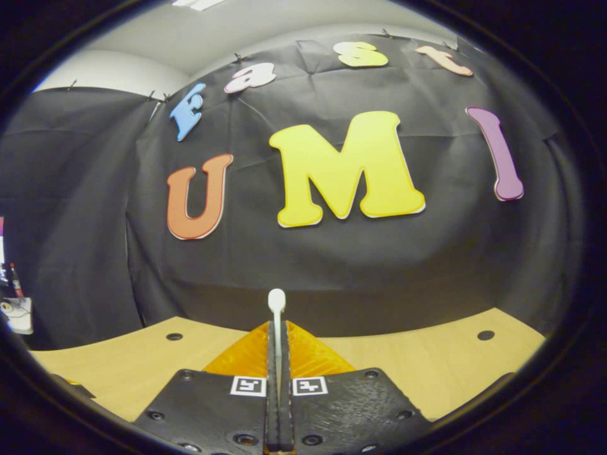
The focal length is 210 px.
Which of these two is further from the camera: the toothbrush at (276, 304), point (222, 334)? point (222, 334)
Which of these two is further from the camera: point (203, 316), point (143, 223)? point (143, 223)
Which of these two is further from the camera: point (312, 300), point (426, 195)? point (312, 300)
Which of these two is further from the camera: point (238, 102), point (312, 275)? point (238, 102)
If I drew a straight line from the toothbrush at (276, 304) to point (143, 223), how long would it be in inches? Digits only. 34.2
Give me the direct distance from point (312, 300) to point (238, 102). I need it in inches. Digits only. 31.8
